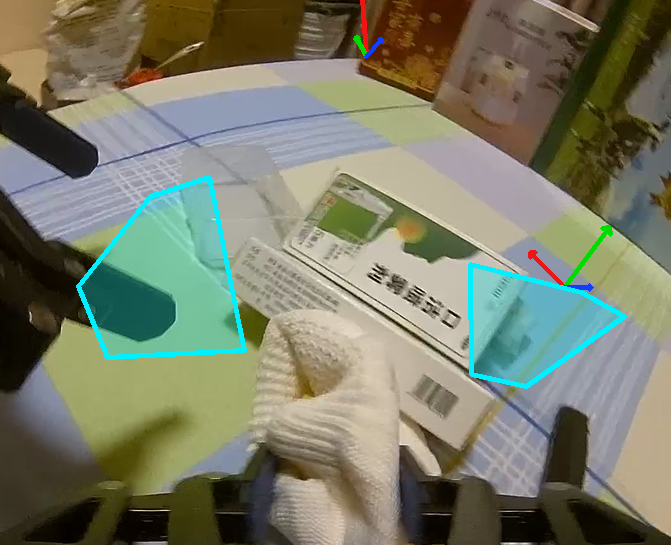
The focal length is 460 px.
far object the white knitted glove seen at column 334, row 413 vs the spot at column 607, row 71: spot at column 607, row 71
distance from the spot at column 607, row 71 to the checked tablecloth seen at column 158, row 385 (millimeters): 487
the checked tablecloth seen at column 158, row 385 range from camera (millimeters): 181
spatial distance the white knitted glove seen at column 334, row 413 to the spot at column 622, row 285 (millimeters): 354
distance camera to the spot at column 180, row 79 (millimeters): 442
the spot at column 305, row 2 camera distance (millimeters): 1242
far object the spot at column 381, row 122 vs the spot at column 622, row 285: spot at column 381, row 122
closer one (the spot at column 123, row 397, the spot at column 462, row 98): spot at column 123, row 397
